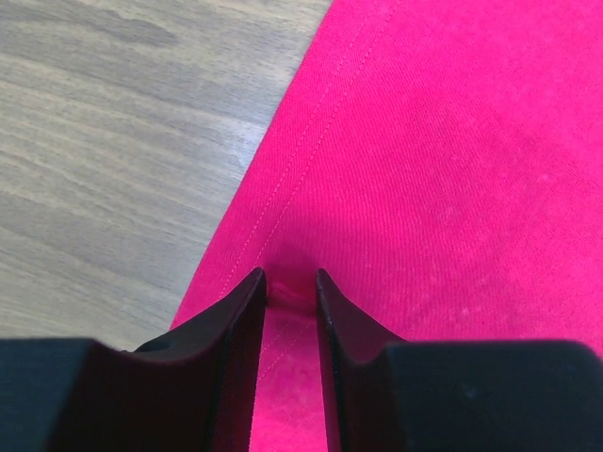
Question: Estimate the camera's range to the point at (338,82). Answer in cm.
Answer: Approx. 14.0 centimeters.

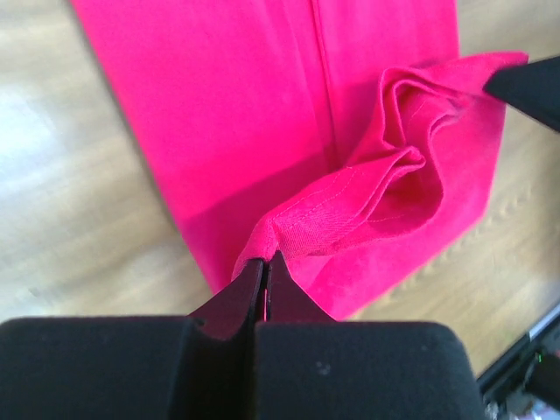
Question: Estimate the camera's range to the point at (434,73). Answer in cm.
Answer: Approx. 18.7 centimeters.

